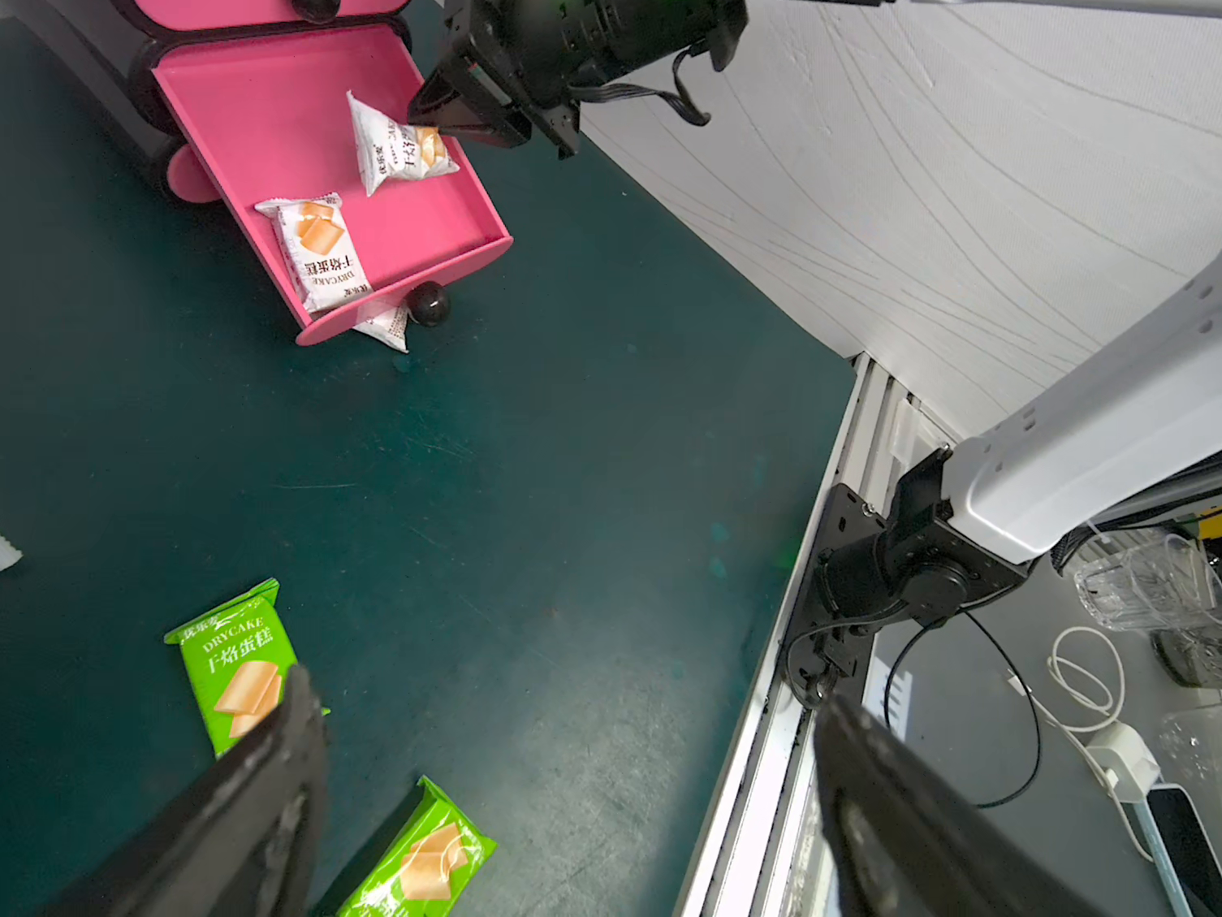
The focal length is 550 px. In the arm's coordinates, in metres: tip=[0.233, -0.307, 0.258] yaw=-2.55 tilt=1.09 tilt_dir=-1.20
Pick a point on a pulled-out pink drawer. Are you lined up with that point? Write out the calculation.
Pulled-out pink drawer: at (253, 92)
Going straight down, the gripper lands at: (388, 770)
Gap right in the picture ≈ -0.155 m
Gap up in the picture ≈ 0.338 m
Picture right, in the arm's axes = (cos(yaw), sin(yaw)) = (cos(-2.55), sin(-2.55)) = (-0.830, -0.558)
Picture up, in the arm's axes = (-sin(yaw), cos(yaw)) = (0.558, -0.830)
Move = gap right · picture right + gap up · picture up = -0.155 · (-0.830, -0.558) + 0.338 · (0.558, -0.830) = (0.317, -0.194) m
Target = tip + move = (0.233, -0.307) + (0.317, -0.194) = (0.550, -0.501) m
Length of the move = √(0.317² + (-0.194)²) = 0.372 m
Lined up (within 0.02 m)? 0.372 ≥ 0.02, so no
